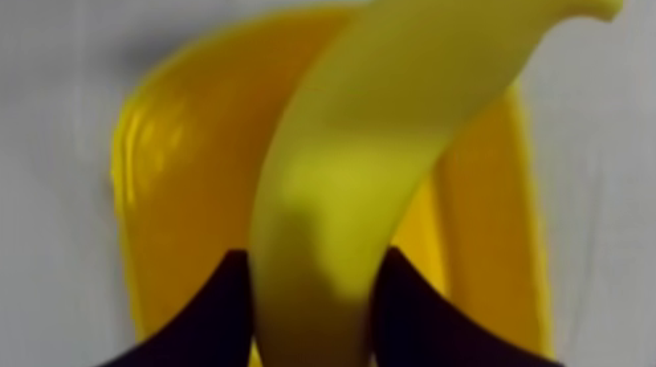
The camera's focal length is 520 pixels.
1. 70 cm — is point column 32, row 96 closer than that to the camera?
Yep.
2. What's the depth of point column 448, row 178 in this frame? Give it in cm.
28.6 cm.
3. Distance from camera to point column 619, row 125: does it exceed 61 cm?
Nope.
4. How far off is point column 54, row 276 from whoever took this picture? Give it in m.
0.362 m.
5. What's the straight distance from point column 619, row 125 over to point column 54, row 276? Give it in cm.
42.9 cm.
